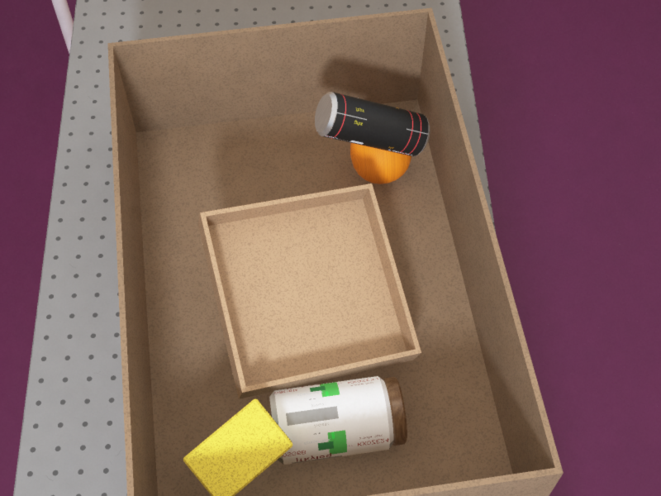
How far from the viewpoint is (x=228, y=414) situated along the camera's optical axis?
1110mm

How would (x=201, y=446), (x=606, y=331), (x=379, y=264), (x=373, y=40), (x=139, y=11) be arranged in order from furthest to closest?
(x=606, y=331), (x=139, y=11), (x=373, y=40), (x=379, y=264), (x=201, y=446)

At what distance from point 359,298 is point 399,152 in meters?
0.192

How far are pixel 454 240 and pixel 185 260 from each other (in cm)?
33.8

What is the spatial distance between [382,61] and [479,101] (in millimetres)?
1000

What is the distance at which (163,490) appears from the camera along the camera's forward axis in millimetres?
1064

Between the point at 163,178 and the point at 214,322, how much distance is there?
0.227 m

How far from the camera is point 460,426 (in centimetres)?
110.3

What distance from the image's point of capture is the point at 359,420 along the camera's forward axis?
40.44 inches

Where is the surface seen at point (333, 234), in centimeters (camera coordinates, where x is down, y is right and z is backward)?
(-1.6, 0.3, -114.2)

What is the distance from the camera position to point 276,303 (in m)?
1.099

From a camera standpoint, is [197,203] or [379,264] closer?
[379,264]

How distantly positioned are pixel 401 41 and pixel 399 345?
398mm

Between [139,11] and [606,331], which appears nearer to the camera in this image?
[139,11]

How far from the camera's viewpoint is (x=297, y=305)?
43.45 inches

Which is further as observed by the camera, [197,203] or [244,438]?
[197,203]

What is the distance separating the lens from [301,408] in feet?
3.376

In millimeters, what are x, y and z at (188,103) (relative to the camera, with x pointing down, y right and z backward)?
(-190, -187, -1287)

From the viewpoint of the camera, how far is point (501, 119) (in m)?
2.204

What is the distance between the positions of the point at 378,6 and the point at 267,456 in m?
0.747

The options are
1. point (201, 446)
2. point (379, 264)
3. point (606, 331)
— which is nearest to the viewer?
point (201, 446)

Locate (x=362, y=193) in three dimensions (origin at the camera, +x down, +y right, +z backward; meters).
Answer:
(-0.064, 0.037, -1.148)

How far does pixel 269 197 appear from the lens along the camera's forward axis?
1266mm
